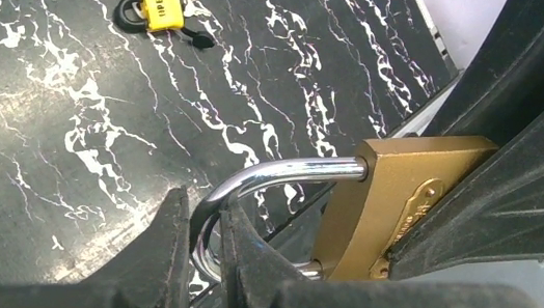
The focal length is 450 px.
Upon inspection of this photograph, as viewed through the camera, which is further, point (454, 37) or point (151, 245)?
point (454, 37)

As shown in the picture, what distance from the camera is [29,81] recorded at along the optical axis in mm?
393

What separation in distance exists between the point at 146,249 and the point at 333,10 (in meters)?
0.561

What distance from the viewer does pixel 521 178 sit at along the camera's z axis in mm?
148

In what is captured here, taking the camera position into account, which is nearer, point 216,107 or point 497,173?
point 497,173

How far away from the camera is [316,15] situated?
1.924 ft

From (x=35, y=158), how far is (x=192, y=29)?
215mm

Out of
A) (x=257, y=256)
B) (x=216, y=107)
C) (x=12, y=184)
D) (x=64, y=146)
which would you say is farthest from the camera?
(x=216, y=107)

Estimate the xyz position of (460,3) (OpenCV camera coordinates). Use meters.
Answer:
(0.281, -0.227, 0.712)

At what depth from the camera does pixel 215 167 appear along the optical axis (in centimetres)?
49.3

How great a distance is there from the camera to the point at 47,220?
0.394 m

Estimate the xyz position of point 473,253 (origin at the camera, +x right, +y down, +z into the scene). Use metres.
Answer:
(0.072, 0.036, 0.171)

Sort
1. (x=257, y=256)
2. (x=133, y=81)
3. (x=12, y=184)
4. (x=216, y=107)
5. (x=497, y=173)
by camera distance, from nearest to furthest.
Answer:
(x=257, y=256) < (x=497, y=173) < (x=12, y=184) < (x=133, y=81) < (x=216, y=107)

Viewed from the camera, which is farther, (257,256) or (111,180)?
(111,180)

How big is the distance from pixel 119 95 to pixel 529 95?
1.206 ft

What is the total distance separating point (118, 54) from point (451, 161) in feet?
1.227

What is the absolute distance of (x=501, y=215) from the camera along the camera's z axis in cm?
15.9

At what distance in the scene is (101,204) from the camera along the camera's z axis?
1.386 feet

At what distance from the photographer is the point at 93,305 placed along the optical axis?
38 millimetres

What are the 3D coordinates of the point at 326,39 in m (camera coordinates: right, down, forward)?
(0.068, -0.148, 0.594)

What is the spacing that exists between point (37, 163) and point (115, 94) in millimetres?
101

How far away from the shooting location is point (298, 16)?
570mm

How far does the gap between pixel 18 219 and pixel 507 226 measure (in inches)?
14.89
